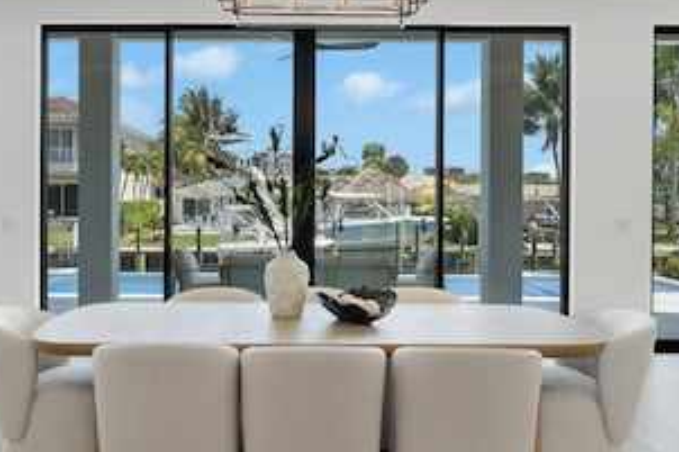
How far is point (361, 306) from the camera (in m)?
3.570
